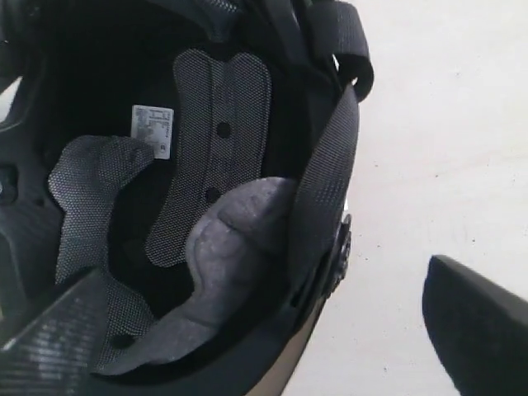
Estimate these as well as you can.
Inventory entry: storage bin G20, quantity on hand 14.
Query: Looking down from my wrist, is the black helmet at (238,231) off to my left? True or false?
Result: True.
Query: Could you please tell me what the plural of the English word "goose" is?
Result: The plural of "goose" is "geese".
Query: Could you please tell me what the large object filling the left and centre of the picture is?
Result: It is a helmet, seen from the inside.
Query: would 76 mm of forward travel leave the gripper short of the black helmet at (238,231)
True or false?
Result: False.
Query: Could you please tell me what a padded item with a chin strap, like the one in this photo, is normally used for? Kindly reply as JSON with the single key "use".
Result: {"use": "protecting the wearer's head from impacts"}
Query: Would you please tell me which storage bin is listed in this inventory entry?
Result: The storage bin listed is G20.
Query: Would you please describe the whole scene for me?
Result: A dark item with grey mesh-covered padding and black straps lies with its inside facing the camera on a pale, lightly marked surface. Two blurry dark shapes, most likely the gripper's fingers, reach in from the lower left and lower right corners.
